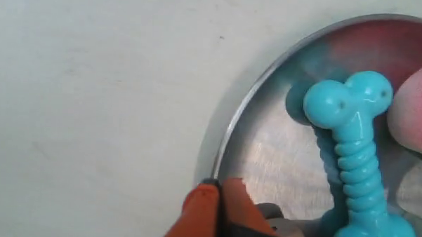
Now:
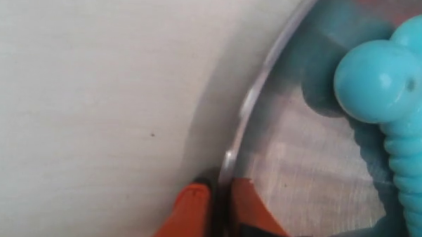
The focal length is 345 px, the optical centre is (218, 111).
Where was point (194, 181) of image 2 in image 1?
on the gripper
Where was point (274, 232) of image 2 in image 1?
on the gripper
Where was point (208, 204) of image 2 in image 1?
on the gripper
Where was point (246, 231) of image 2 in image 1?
on the gripper
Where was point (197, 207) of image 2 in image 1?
on the gripper
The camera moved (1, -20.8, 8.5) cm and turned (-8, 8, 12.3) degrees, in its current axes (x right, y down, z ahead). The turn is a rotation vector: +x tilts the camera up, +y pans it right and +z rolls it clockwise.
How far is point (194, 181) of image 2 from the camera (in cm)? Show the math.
Same point in image 1: it moves with the camera, so can't triangulate
Estimated depth ~ 11.2 cm
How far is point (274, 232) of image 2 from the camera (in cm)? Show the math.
Same point in image 1: it moves with the camera, so can't triangulate
Estimated depth ~ 8.3 cm
